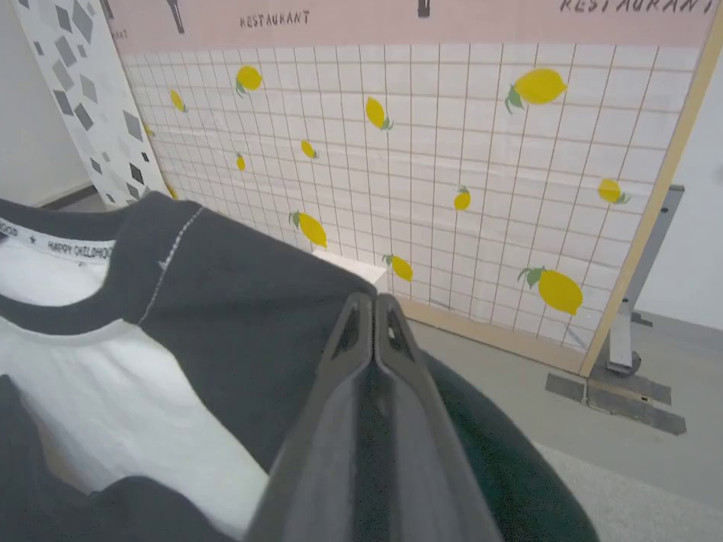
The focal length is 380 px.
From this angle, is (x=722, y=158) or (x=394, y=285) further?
(x=394, y=285)

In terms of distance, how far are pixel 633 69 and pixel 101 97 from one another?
1354 mm

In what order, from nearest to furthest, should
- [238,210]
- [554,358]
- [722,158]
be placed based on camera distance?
[722,158], [554,358], [238,210]

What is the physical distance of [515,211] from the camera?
668 millimetres

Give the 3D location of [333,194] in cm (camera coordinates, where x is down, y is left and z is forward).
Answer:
(-17.8, 6.5, 86.8)

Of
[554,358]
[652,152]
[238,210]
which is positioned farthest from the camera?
[238,210]

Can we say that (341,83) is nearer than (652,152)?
No

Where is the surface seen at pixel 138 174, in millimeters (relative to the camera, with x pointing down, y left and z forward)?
(-328, 759, 1254)

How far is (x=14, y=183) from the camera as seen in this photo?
5.102 ft

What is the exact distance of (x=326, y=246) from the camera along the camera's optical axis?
3.197ft

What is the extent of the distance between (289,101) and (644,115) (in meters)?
0.632

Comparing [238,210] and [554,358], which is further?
[238,210]

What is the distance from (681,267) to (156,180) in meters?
1.426

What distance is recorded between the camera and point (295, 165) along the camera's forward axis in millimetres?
881

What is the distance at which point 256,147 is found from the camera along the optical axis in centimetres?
91.0

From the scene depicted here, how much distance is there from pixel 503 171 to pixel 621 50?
0.224 meters

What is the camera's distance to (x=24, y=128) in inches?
59.96

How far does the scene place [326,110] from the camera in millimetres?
755

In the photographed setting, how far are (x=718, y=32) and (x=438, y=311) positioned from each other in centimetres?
65.3

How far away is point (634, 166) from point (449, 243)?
336 millimetres

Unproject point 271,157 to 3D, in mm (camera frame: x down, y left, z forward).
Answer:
(-277, 220, 906)

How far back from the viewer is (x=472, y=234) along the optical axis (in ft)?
2.417

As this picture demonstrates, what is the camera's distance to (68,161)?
1.705m
